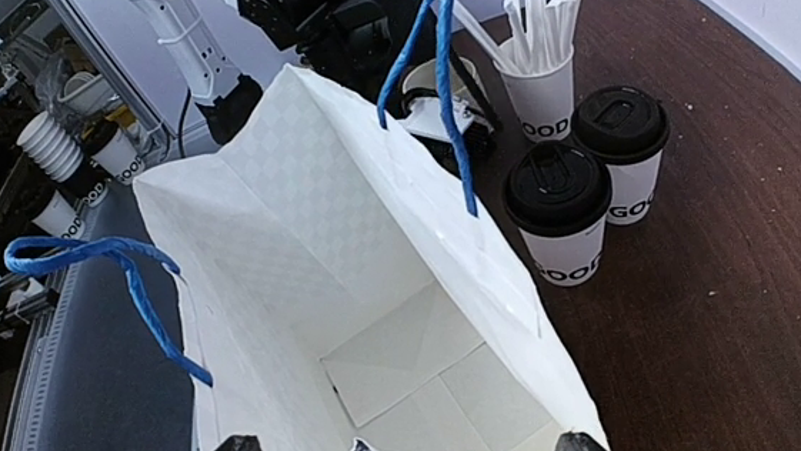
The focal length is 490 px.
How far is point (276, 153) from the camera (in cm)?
29.1
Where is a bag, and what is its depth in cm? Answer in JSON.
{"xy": [353, 308], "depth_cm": 43.2}
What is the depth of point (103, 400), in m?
0.53
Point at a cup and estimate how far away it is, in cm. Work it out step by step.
Location: (558, 187)
Opposite edges: (506, 206), (605, 222)
Apparent size = √((605 − 506)² + (222 − 206)²) = 100 px
Physical size ≈ 7.9 cm
Distance = focal length × physical size / apparent size = 490 × 7.9 / 100 = 38.7 cm
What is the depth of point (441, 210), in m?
0.21
